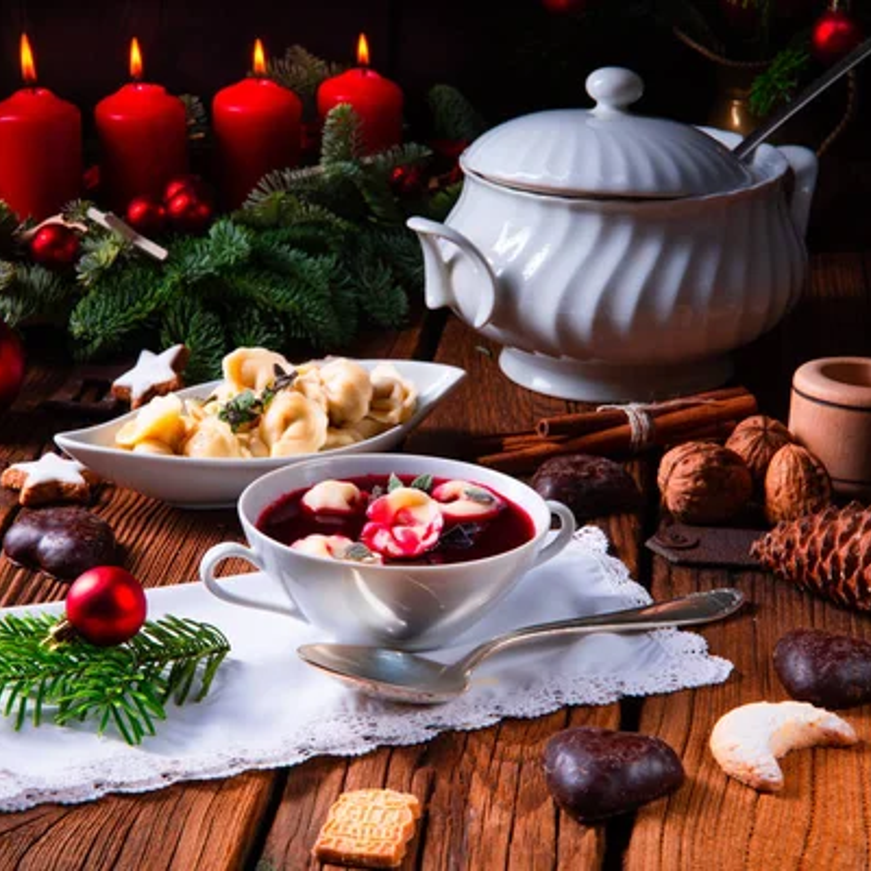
What's the range from the camera to the tureen lid? Answer in meters. Answer in JSON.
Answer: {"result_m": 1.45}
Point (x=277, y=504) — depth? Answer in meters. Answer in JSON.
Answer: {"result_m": 1.21}
Of the pine needle sprig at (x=90, y=673) and the white serving bowl at (x=234, y=473), which lies nearer to the camera? Answer in JSON.
Answer: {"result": "pine needle sprig"}
What is the depth value of the silver spoon at (x=456, y=676)? Answer in meters. Answer in JSON.
Answer: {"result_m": 1.14}
